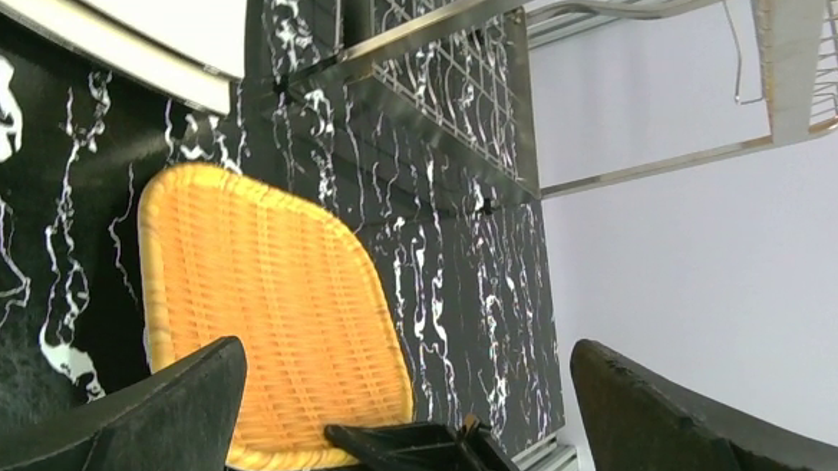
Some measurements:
Question: Is the orange-tan woven plate located at 246,259 beyond where the jaws end up after a 9 centimetres advance along their pointing direction? (yes/no)
Answer: Yes

Question: am i left of the orange-tan woven plate located at 246,259
(yes/no)
Answer: No

